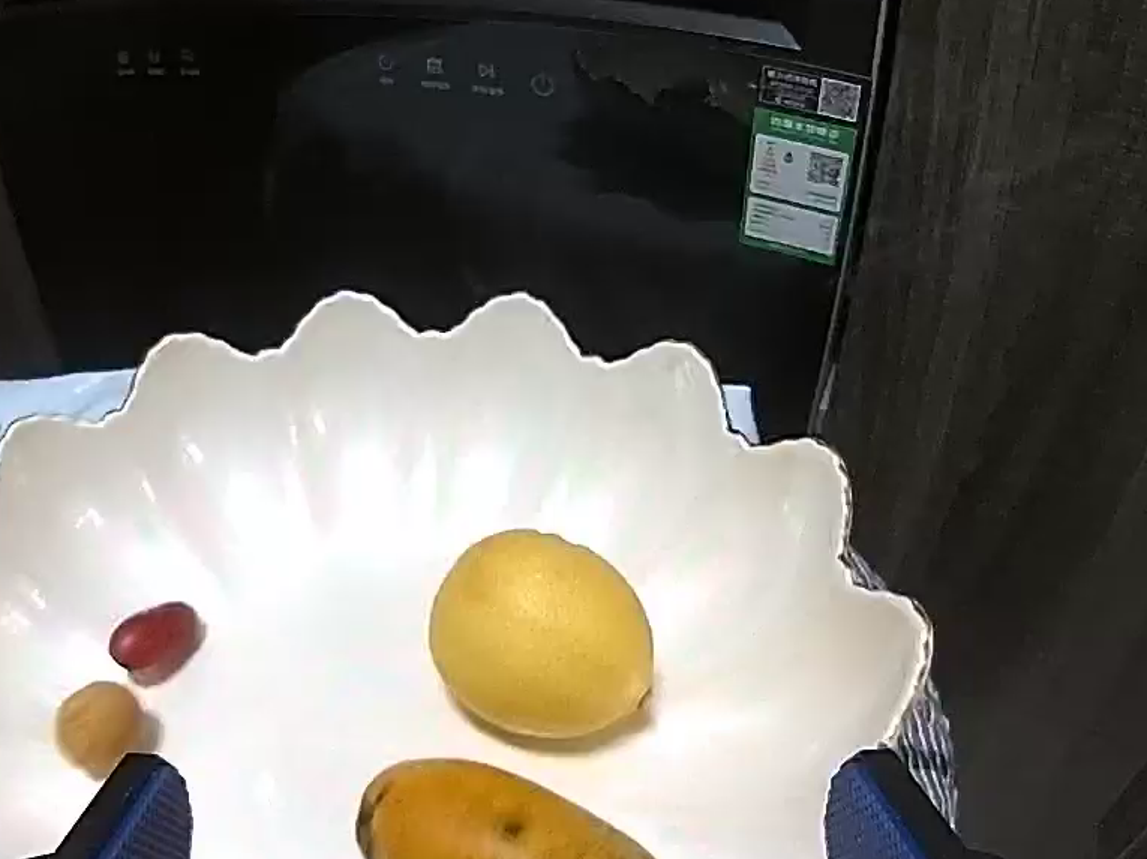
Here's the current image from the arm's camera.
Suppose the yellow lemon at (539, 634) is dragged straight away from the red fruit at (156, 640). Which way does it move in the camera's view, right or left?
right
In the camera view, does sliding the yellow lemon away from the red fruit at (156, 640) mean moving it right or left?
right
